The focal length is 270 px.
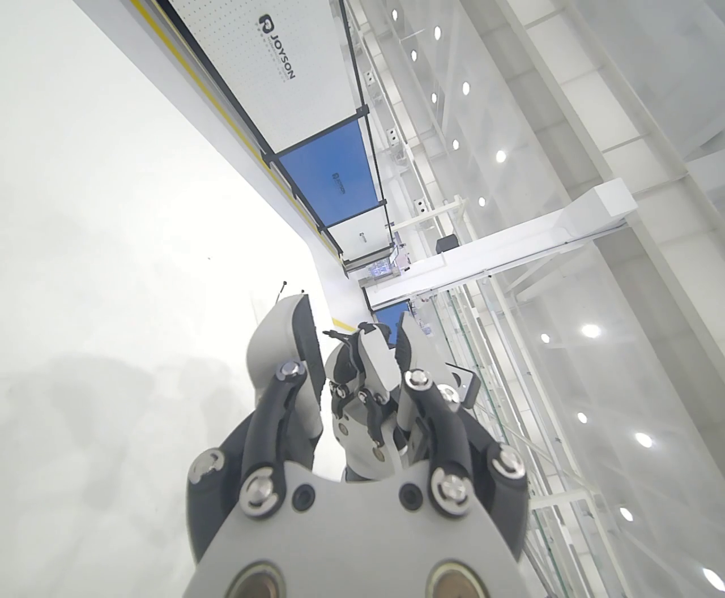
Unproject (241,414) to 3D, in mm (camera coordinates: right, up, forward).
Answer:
(-121, -103, 265)

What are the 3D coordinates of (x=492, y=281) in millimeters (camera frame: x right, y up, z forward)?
(2369, 608, 4495)

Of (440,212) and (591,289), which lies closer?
(591,289)

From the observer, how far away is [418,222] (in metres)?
4.649

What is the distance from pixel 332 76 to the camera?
5.733 feet

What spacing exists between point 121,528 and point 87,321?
0.411ft

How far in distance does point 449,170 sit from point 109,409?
5741 mm

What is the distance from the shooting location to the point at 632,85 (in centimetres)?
219.2

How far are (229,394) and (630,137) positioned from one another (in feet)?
12.724

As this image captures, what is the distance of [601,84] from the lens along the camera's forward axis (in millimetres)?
2447

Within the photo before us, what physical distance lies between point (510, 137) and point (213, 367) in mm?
4571

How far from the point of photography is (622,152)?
2.349 metres

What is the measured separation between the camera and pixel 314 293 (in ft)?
2.079

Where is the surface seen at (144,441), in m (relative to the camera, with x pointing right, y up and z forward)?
(-0.144, -0.084, 0.169)

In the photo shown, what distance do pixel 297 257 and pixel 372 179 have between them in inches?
99.80

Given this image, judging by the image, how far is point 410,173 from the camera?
182.74 inches

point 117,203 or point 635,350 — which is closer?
point 117,203

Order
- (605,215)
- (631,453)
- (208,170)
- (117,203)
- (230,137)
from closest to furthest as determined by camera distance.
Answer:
(117,203)
(208,170)
(230,137)
(605,215)
(631,453)

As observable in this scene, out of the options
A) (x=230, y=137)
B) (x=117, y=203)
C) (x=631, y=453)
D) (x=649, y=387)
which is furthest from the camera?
(x=631, y=453)

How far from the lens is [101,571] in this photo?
0.122m

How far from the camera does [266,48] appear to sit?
152.5cm

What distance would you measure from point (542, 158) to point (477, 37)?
198.1 cm

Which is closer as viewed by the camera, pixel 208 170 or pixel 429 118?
pixel 208 170
